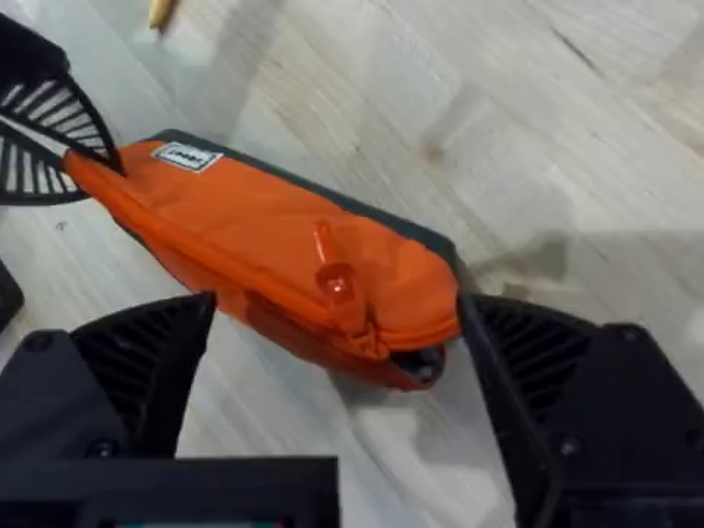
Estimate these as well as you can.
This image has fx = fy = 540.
<question>Which has more distance from the camera: the bag at (282, 264) or point (464, 154)? Reply in plain English.</question>
<answer>Looks like point (464, 154).</answer>
<question>Which has more distance from the camera: point (47, 163) or point (285, 113)? Reply in plain English.</question>
<answer>Looks like point (285, 113).</answer>
<question>Which has more distance from the camera: point (676, 195) or point (411, 396)? Reply in plain English.</question>
<answer>Looks like point (411, 396).</answer>
<question>How far away does point (552, 275) sit from the point where this was shot? A rough figure will do. Reply in plain English.</question>
<answer>11 inches.</answer>
<question>How far away does point (622, 63) sit from the point where this was shot? A rough figure will do. Reply in plain English.</question>
<answer>About 10 inches from the camera.</answer>
<question>Distance of the bag at (282, 264) relative to point (622, 63)? A rough figure will do. Reply in plain English.</question>
<answer>Estimated: 8 inches.</answer>
<question>How far apart are point (285, 113) and point (464, 154) in real space, point to point? A rough figure will do. Reply in plain English.</question>
<answer>Close to 4 inches.</answer>
<question>Estimate the real-world distance between point (552, 275) and point (676, 195). A rough figure will do. Reply in plain English.</question>
<answer>roughly 3 inches</answer>
